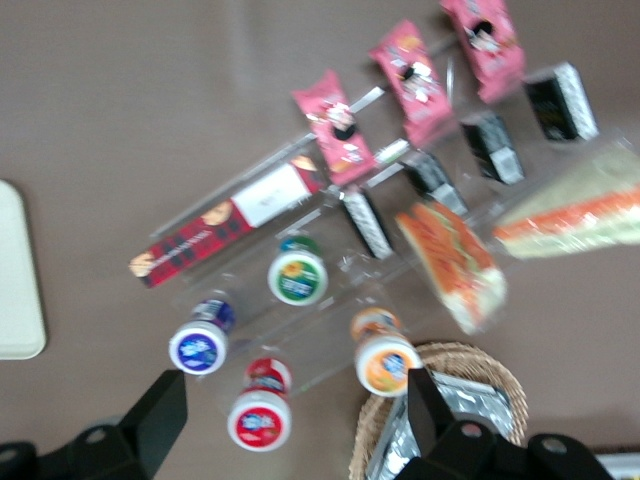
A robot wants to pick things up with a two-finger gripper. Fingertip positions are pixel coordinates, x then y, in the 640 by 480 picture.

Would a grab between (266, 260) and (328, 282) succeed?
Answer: Yes

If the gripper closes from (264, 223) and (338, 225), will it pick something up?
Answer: No

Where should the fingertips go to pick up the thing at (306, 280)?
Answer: [[262, 266], [334, 271]]

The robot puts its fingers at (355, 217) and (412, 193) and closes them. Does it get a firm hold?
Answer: No

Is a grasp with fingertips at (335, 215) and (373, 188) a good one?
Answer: Yes

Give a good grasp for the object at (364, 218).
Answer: [[328, 219], [385, 193]]

